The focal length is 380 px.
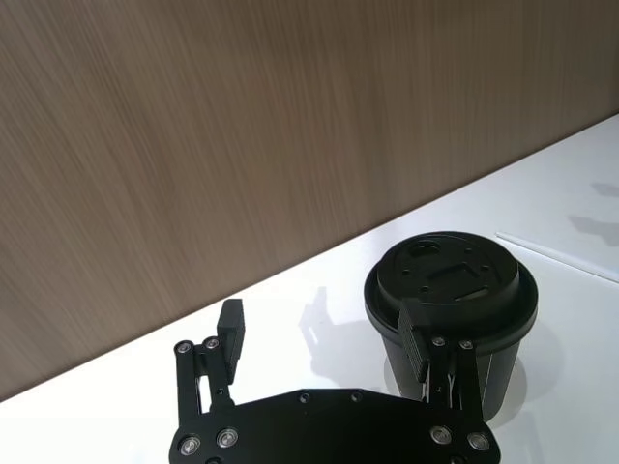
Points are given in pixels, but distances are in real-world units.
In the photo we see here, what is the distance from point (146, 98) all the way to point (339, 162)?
195mm

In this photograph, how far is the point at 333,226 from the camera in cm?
43.1

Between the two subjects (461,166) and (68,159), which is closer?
(68,159)

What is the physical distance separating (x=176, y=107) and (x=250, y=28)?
9.1 centimetres

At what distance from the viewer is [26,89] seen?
26.5 centimetres

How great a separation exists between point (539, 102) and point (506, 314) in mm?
446

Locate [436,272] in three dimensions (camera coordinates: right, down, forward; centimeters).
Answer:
(6.6, 2.0, 19.7)

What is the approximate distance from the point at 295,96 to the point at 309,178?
82 millimetres

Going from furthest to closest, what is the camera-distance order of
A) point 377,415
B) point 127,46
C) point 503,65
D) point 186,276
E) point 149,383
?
point 503,65 > point 186,276 > point 149,383 > point 127,46 > point 377,415

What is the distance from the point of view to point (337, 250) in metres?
0.430

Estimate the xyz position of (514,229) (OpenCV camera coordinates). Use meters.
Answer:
(0.214, -0.004, 0.395)

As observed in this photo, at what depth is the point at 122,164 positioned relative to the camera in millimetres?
310

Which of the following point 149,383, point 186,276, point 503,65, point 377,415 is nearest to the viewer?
point 377,415

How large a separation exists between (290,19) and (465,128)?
0.837ft

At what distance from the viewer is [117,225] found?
1.071 feet

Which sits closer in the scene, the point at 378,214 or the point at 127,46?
the point at 127,46

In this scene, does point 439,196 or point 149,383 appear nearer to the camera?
point 149,383

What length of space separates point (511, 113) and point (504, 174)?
3.08 inches

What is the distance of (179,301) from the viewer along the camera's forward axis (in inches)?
14.98

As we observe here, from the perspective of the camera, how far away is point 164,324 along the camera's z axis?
1.258 feet

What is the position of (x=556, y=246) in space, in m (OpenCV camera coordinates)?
(0.236, 0.012, 0.358)

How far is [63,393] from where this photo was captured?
1.095 feet

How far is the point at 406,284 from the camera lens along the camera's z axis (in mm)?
193
